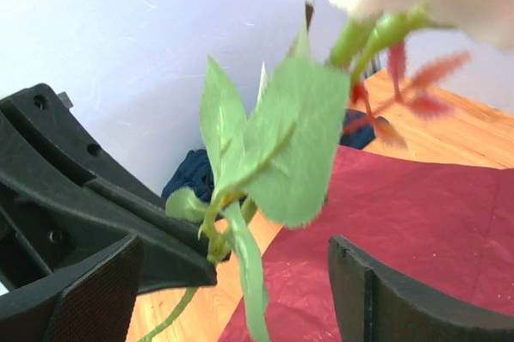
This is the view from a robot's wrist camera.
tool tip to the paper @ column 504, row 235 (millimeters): 428
